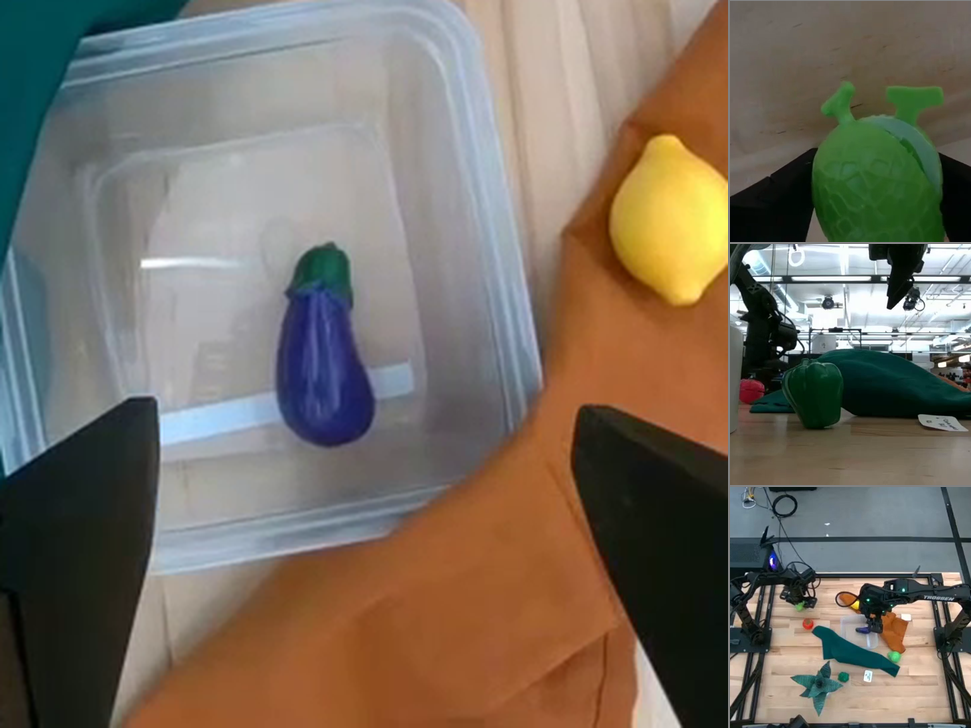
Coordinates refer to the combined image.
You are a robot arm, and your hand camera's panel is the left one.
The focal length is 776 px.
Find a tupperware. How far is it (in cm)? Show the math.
Pixel: (485, 275)
Opposite edges: (204, 19), (295, 550)
Apparent size = sqrt((295 - 204)^2 + (550 - 19)^2) = 539 px
True size: about 16.9 cm
Distance = focal length * true size / apparent size = 776 * 16.9 / 539 = 24.3 cm
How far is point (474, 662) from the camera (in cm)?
25.7
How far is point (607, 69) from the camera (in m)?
0.313
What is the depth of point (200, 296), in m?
0.310
